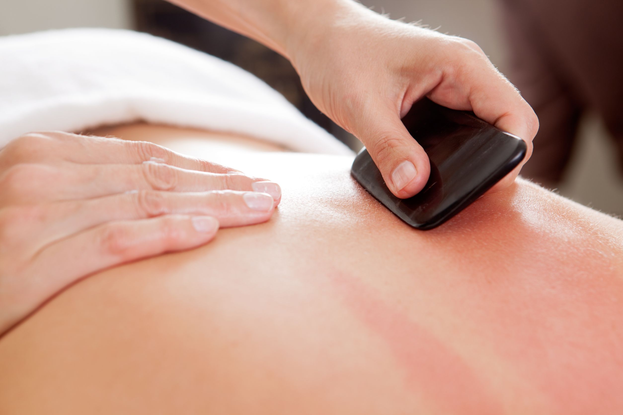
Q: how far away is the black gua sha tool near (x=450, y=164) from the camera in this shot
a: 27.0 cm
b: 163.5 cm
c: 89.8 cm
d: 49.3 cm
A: a
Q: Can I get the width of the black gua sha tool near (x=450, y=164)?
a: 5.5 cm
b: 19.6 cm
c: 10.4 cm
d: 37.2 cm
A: a
